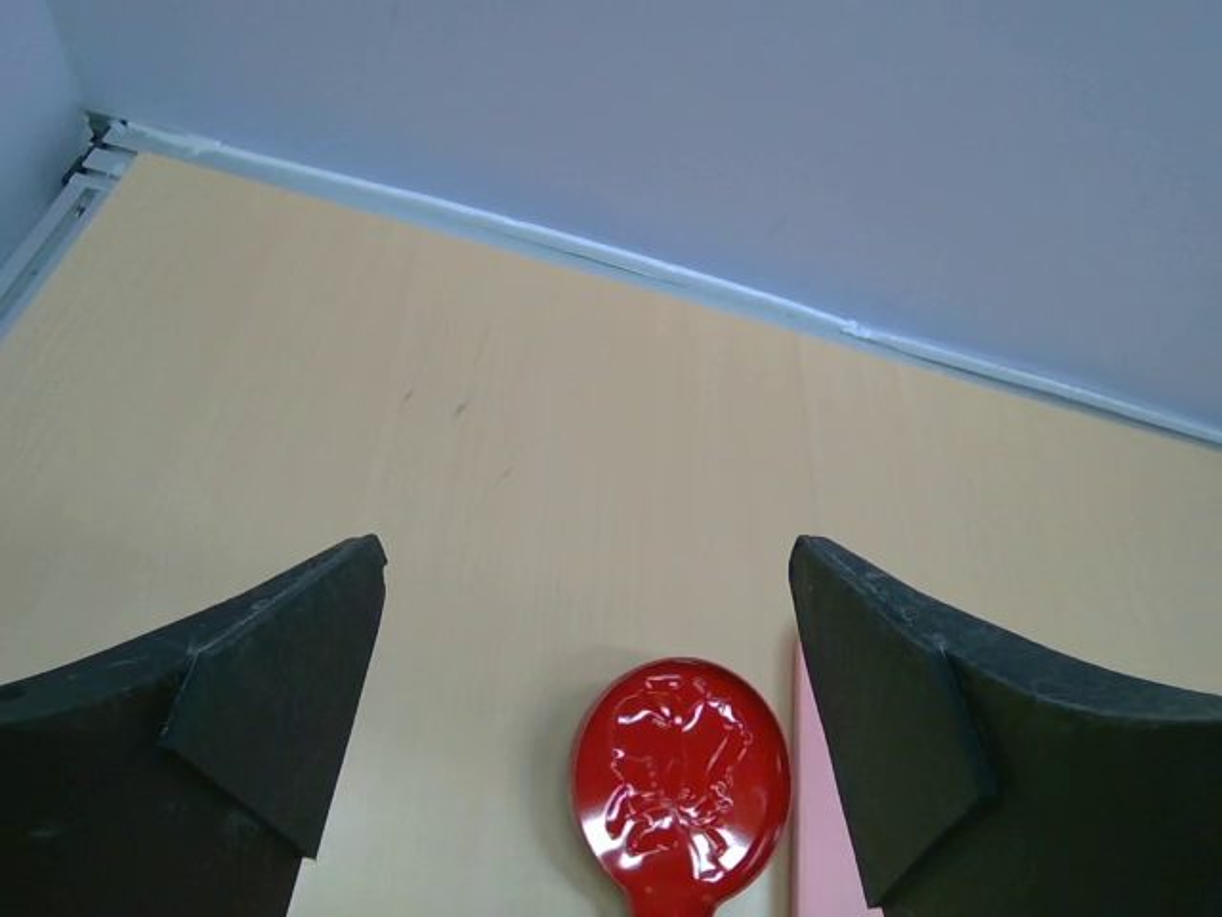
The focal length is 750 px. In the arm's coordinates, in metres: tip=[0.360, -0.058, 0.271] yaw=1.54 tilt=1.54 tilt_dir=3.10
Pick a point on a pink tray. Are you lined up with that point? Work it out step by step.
Pink tray: at (825, 868)
Going straight down, the gripper lands at: (440, 821)
Gap right in the picture ≈ 0.198 m
Gap up in the picture ≈ -0.013 m
Picture right, in the arm's axes = (cos(yaw), sin(yaw)) = (cos(1.54), sin(1.54)) = (0.031, 1.000)
Picture up, in the arm's axes = (-sin(yaw), cos(yaw)) = (-1.000, 0.031)
Move = gap right × picture right + gap up × picture up = 0.198 × (0.031, 1.000) + (-0.013) × (-1.000, 0.031) = (0.019, 0.198) m
Target = tip + move = (0.360, -0.058) + (0.019, 0.198) = (0.379, 0.140) m
Length of the move = √(0.019² + 0.198²) = 0.199 m
Lined up (within 0.02 m)? 0.199 ≥ 0.02, so no
